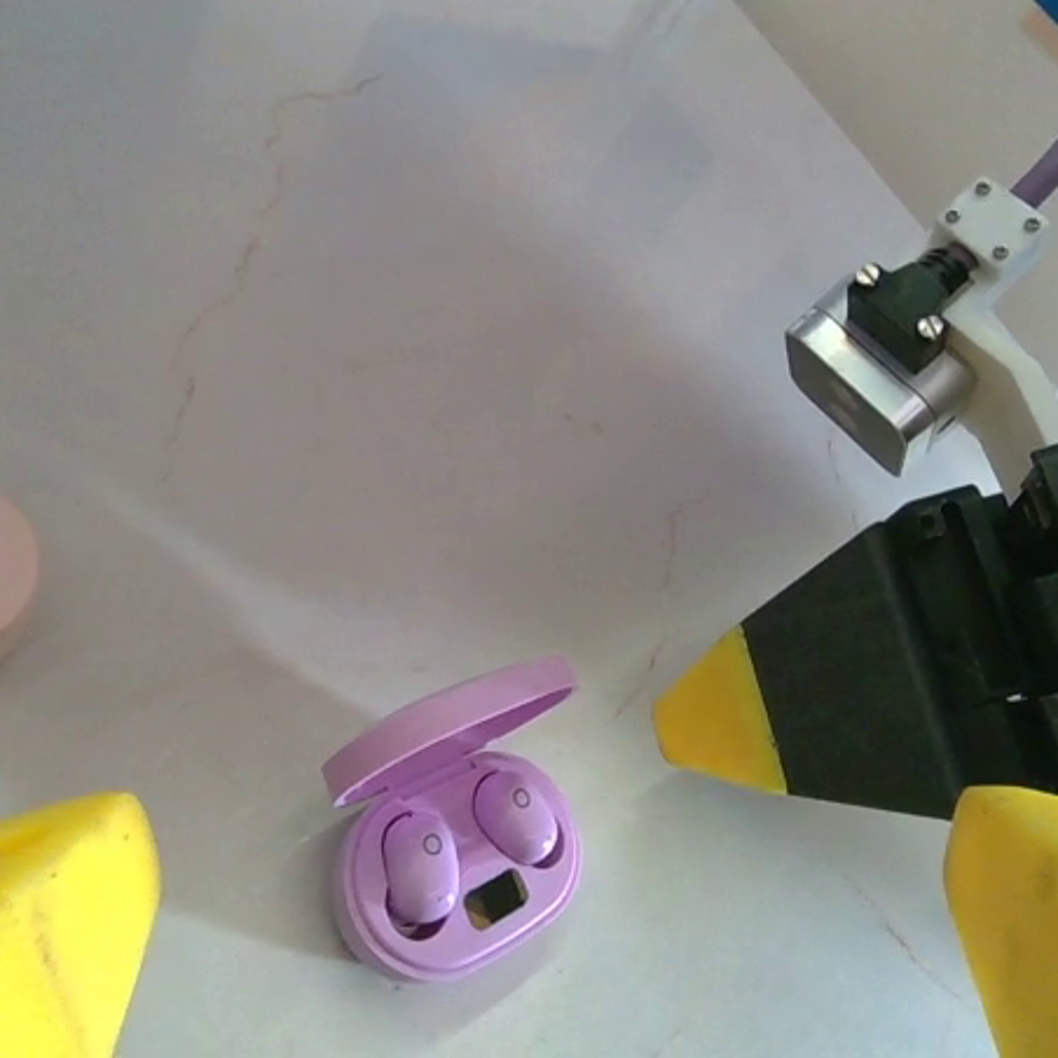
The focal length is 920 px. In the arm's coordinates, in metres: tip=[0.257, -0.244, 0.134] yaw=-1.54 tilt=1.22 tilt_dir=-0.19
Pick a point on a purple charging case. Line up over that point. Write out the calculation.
Purple charging case: pixel (464, 846)
Where the gripper would land: (222, 1037)
Gap right in the picture ≈ 0.039 m
Gap up in the picture ≈ 0.037 m
Picture right, in the arm's axes = (cos(yaw), sin(yaw)) = (cos(-1.54), sin(-1.54)) = (0.031, -1.000)
Picture up, in the arm's axes = (-sin(yaw), cos(yaw)) = (1.000, 0.031)
Move = gap right · picture right + gap up · picture up = 0.039 · (0.031, -1.000) + 0.037 · (1.000, 0.031) = (0.038, -0.038) m
Goal = tip + move = (0.257, -0.244) + (0.038, -0.038) = (0.295, -0.282) m
Length of the move = √(0.038² + (-0.038)²) = 0.054 m
Lined up before moving (within 0.02 m)? 0.054 ≥ 0.02, so no
